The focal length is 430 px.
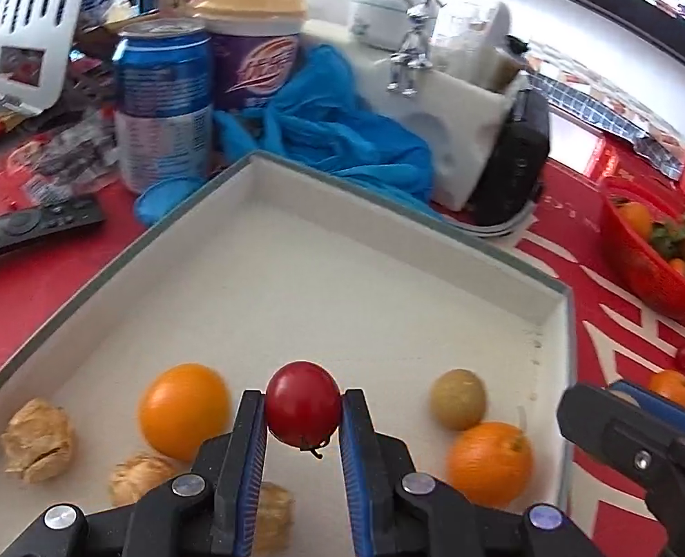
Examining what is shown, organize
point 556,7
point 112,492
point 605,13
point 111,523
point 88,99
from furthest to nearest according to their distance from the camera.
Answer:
point 556,7 > point 605,13 > point 88,99 > point 112,492 > point 111,523

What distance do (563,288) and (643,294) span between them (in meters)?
0.139

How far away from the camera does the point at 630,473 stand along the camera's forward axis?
88mm

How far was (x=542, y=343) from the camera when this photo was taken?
0.225 meters

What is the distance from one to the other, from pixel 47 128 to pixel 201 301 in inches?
8.58

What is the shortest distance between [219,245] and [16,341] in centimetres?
12.3

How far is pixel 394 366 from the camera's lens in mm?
198

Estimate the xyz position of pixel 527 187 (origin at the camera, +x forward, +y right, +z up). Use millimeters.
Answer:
(272, 129, 63)

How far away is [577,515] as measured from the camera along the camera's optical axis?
157mm

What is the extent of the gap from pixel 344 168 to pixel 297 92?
69 millimetres

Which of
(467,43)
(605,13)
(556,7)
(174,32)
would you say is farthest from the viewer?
(556,7)

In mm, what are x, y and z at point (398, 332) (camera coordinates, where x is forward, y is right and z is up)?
(214, 29, -27)

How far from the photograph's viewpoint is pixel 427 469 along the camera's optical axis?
0.163 meters

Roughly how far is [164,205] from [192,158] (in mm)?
41

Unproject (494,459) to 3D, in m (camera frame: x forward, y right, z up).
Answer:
(0.140, 0.058, -0.066)

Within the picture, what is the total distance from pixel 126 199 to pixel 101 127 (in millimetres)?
75

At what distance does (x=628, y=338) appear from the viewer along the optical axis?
0.258 metres

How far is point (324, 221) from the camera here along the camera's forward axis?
0.251 meters

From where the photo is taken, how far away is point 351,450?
3.62 inches

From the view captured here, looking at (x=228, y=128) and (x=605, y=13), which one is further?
(x=605, y=13)

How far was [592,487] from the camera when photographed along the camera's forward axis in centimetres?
16.9

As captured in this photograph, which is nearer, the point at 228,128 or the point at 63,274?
the point at 63,274

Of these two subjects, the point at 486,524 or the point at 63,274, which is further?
the point at 63,274
